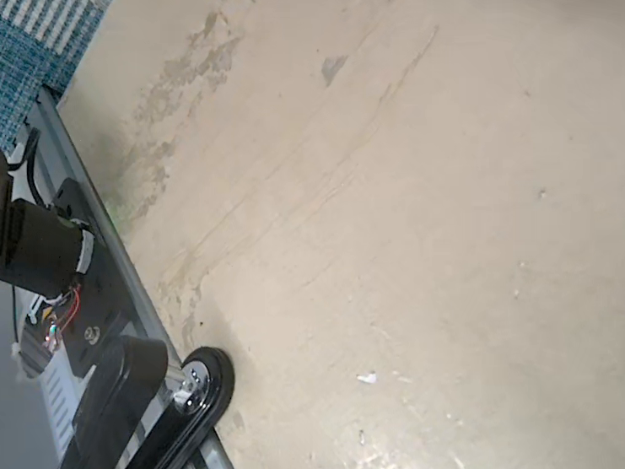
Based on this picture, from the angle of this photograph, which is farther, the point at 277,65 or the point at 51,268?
the point at 51,268

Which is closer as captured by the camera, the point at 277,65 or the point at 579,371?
the point at 579,371

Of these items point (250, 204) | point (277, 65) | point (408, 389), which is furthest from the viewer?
point (277, 65)

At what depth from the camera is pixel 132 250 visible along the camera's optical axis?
41.3cm

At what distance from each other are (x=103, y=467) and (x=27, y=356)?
23.0 cm

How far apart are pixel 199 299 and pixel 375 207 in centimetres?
12.4

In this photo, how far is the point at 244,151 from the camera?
363mm

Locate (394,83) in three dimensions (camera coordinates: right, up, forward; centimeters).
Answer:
(3.7, 6.7, 30.4)

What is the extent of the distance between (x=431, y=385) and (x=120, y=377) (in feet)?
0.463

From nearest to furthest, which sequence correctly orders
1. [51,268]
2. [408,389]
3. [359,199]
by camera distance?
[408,389] → [359,199] → [51,268]

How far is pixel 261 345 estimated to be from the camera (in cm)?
29.7

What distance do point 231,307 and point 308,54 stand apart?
0.147m

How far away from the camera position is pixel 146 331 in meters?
0.359

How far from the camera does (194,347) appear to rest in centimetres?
32.9

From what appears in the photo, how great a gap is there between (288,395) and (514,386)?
0.338ft

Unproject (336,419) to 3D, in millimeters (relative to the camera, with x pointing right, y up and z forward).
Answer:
(9, -77, 251)

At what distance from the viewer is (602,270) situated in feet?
0.697

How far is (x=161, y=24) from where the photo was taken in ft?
1.647

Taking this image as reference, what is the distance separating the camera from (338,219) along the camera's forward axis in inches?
11.58

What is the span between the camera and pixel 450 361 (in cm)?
23.0

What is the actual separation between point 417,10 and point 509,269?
5.61 inches

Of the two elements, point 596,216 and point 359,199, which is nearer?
point 596,216

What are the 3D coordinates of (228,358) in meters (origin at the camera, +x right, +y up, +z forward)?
(-0.047, -0.064, 0.305)
